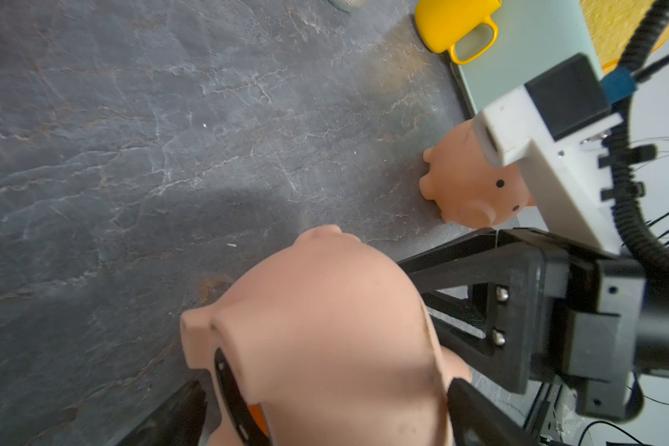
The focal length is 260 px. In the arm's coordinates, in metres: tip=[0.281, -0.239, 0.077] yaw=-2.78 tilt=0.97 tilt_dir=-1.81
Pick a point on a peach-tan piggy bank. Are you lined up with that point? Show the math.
Peach-tan piggy bank: pixel (481, 193)
Spot straight below the gripper: (324, 384)
Gap right in the picture: about 0.206 m
Gap up in the picture: about 0.130 m
Picture right, in the arm's axes = (cos(yaw), sin(yaw)) = (cos(-2.78), sin(-2.78)) = (-0.935, -0.354)
Picture up, in the arm's axes = (-sin(yaw), cos(yaw)) = (0.354, -0.935)
Move = gap right * picture right + gap up * picture up = 0.206 * (-0.935, -0.354) + 0.130 * (0.354, -0.935) = (-0.147, -0.194) m
Goal = tip + move = (0.281, -0.239) + (-0.147, -0.194) = (0.134, -0.433) m
Distance to move = sqrt((-0.147)^2 + (-0.194)^2) = 0.243 m
Lined up (within 0.02 m)? 0.243 >= 0.02, so no
